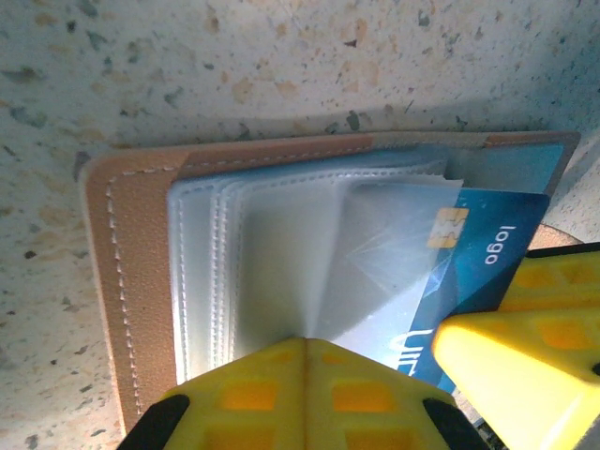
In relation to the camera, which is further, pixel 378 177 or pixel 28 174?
pixel 378 177

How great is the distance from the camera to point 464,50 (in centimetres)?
9.0

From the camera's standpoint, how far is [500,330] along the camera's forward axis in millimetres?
95

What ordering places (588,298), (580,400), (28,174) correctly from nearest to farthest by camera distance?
(28,174), (580,400), (588,298)

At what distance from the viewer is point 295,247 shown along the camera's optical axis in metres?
0.08

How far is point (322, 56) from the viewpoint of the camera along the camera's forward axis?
7.0cm

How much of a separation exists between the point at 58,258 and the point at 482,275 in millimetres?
98

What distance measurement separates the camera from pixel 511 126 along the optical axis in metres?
0.12

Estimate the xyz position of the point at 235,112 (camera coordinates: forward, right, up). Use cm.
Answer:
(6.6, -1.2, 2.0)

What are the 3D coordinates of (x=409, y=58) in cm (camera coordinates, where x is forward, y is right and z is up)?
(8.2, 2.5, 3.7)

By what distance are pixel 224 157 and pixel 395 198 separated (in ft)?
0.13

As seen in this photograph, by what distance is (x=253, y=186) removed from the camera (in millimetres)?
69

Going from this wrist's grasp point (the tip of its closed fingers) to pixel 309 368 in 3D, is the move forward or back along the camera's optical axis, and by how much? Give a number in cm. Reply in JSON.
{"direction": "back", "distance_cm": 2.0}

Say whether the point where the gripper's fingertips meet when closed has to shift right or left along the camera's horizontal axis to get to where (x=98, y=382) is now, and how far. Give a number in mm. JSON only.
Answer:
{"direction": "left", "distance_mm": 45}

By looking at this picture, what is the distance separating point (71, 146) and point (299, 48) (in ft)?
0.14

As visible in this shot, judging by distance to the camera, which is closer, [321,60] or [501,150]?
[321,60]

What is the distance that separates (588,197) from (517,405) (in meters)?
0.16

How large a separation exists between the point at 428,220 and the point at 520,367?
42mm

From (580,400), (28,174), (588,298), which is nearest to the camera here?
(28,174)

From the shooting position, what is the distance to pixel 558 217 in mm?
184

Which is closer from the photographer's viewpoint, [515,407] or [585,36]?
[515,407]

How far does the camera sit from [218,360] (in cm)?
8.5

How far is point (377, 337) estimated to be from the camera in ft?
0.34

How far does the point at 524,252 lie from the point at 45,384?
0.382ft

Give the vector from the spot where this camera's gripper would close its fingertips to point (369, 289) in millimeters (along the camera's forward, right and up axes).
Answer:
(3, 17, 17)

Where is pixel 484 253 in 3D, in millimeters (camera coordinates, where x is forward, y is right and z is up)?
(95, 48, -8)

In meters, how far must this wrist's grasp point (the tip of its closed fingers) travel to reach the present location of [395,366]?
0.04
